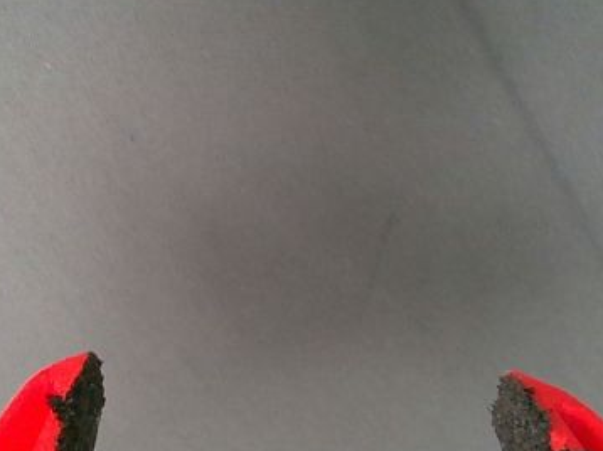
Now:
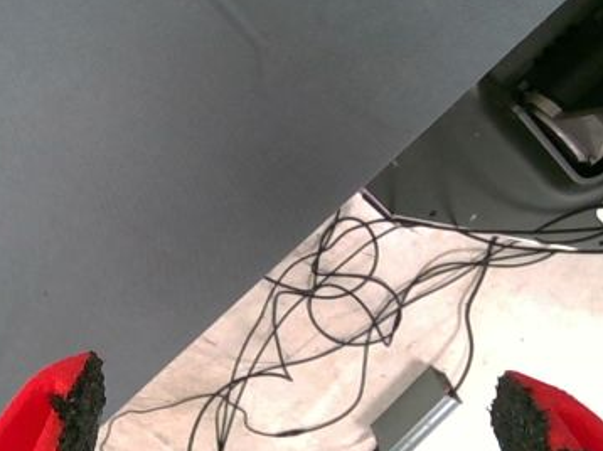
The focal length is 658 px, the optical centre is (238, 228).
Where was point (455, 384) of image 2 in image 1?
out of view
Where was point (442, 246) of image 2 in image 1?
hidden
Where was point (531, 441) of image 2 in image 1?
on the gripper
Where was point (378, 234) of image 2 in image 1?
hidden
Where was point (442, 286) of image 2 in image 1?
out of view
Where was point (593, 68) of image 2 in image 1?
out of view
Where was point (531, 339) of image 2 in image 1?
out of view
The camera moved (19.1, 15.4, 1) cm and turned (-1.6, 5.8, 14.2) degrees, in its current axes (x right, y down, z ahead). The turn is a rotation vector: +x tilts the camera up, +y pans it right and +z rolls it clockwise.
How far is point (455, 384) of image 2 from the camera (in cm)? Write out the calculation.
In image 1: out of view, so can't triangulate
Depth ≈ 147.4 cm
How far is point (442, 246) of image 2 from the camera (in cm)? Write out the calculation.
In image 1: hidden, so can't triangulate
Depth ≈ 130.7 cm
